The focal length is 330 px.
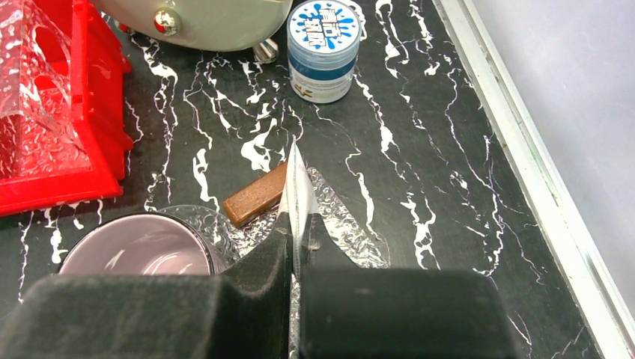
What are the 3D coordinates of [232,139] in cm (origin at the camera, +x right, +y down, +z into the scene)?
(-8.2, -4.1, 31.0)

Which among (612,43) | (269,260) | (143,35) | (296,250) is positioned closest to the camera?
(269,260)

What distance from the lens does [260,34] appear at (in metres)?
0.288

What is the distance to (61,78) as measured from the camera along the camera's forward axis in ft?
0.814

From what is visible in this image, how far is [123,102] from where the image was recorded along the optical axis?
0.320m

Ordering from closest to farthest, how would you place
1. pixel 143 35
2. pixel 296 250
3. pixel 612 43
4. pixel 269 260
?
pixel 269 260, pixel 296 250, pixel 612 43, pixel 143 35

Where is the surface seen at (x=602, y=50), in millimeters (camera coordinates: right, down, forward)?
(248, -115, 280)

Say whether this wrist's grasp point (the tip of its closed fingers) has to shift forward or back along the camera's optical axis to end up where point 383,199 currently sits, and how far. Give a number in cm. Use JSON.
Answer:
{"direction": "forward", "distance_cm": 14.5}

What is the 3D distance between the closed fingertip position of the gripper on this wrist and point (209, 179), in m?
0.173

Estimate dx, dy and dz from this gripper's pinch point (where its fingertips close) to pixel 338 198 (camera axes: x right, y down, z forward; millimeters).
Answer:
(26, -3, 143)

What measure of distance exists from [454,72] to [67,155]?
39.0 cm

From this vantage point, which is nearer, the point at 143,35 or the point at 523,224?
the point at 523,224

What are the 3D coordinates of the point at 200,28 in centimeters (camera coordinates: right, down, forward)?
(-10.7, -14.0, 29.3)

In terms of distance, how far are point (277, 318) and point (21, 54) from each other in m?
0.267

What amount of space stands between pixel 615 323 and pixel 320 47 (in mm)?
351

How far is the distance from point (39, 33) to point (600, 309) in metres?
0.512

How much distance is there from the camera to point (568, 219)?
31.3cm

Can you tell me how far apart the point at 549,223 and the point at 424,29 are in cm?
24.3

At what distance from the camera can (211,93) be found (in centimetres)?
32.7

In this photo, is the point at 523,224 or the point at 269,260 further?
the point at 523,224

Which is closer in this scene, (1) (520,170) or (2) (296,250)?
(2) (296,250)

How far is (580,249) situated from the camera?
306mm

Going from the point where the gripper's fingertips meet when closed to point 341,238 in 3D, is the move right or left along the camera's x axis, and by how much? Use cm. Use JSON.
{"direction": "right", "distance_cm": 2.8}

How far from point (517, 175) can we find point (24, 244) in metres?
0.445

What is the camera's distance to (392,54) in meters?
0.353

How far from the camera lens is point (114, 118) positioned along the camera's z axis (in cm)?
27.8

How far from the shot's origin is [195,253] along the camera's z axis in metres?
0.259
